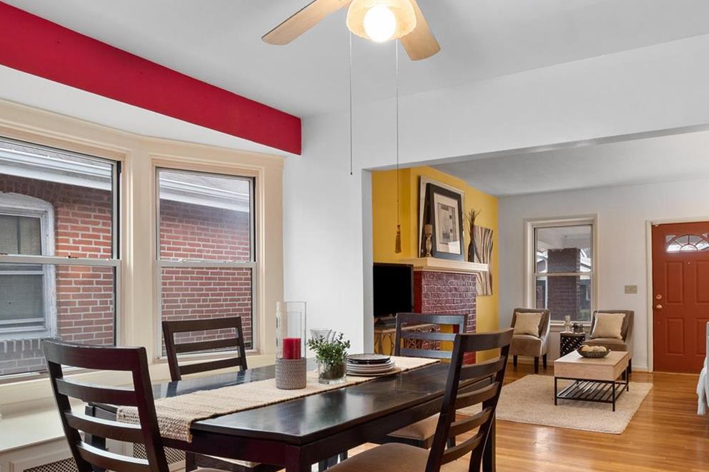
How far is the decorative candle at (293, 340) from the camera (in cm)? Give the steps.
Endpoints: (290, 301), (290, 390)
True size ~ 40.5 cm
Apparent size = 390 - 301 = 89 px
Focal length ~ 510 px
Depth = focal length * true size / apparent size = 510 * 40.5 / 89 = 232.1 cm
